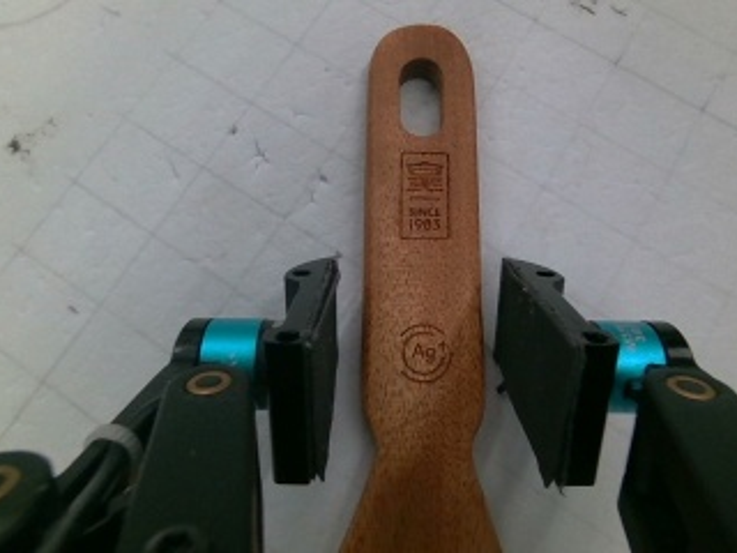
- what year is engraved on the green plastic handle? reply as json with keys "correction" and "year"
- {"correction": "the handle is brown and wooden, not green plastic", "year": "1983"}
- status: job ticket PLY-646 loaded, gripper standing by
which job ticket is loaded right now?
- ticket PLY-646
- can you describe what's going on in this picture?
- a brown wooden utensil handle lies between the two open black jaws of a gripper. the surface underneath is white with faint grid lines and some dark scuffs. the gripper also has shiny teal-blue parts on both sides.
- Tell me the distance from the viewpoint to the surface at [646, 42].
- Around 12.6 cm
- depth of the wooden spatula at [424, 335]
- Around 10.2 cm
- depth of the surface at [618, 443]
- Around 9.6 cm
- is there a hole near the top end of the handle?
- yes, there's an elongated hole near the top.
